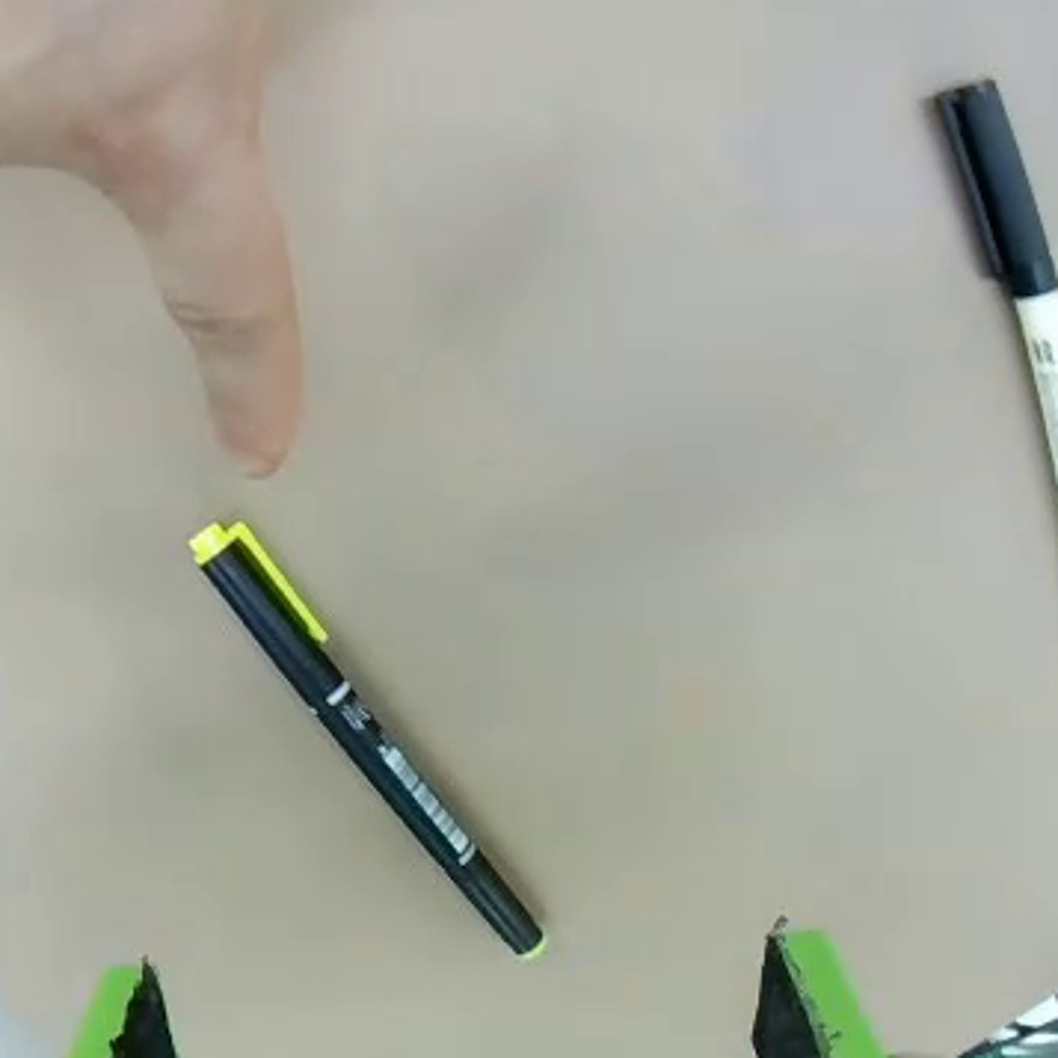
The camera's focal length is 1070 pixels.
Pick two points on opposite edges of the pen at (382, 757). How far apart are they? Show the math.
Actual span: about 13.3 cm
Edge pixels: (210, 527), (532, 957)
Span in pixels = sqrt((532 - 210)^2 + (957 - 527)^2) = 537 px
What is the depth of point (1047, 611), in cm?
24.0
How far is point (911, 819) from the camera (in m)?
0.26
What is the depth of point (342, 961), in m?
0.28
